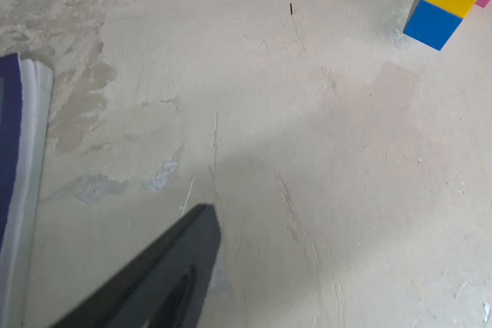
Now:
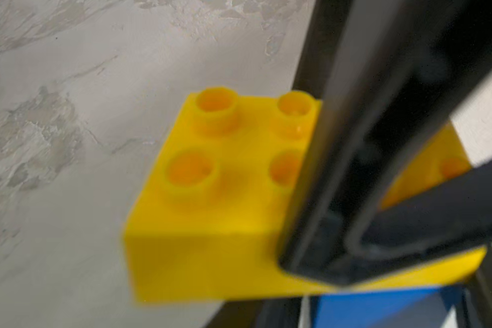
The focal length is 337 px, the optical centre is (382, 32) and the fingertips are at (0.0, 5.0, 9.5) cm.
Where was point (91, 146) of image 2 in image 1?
out of view
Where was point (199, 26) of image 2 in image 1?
out of view
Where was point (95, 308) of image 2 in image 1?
[186, 67]
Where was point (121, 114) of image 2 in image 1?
out of view
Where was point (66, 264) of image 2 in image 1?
[170, 29]
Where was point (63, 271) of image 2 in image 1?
[167, 33]
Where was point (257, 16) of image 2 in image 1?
out of view
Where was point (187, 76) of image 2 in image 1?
out of view
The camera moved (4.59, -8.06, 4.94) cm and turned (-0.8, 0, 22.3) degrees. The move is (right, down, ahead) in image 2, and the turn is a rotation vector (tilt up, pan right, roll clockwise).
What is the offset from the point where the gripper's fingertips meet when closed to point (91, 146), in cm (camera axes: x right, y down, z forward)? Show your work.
Match in image 1: out of view, so can't triangulate
Depth ~ 24.7 cm
Right of the camera ~ -21.4 cm
Down from the camera ~ 7.8 cm
From the fingertips = (right, down, depth) - fingertips = (-21.4, 7.8, 24.7) - (0.0, 5.0, 9.5) = (-21.4, 2.8, 15.2) cm
Between the fingers? no
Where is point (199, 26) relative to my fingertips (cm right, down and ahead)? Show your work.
Match in image 1: out of view, so can't triangulate
Depth ~ 30.1 cm
Right of the camera = (x - centre x) * depth / focal length = (199 - 382) * 30.1 / 337 = -16.3 cm
Down from the camera = (y - centre y) * depth / focal length = (26 - 32) * 30.1 / 337 = -0.5 cm
From the fingertips = (right, down, depth) - fingertips = (-16.3, -0.5, 30.1) - (0.0, 5.0, 9.5) = (-16.3, -5.5, 20.6) cm
Between the fingers? no
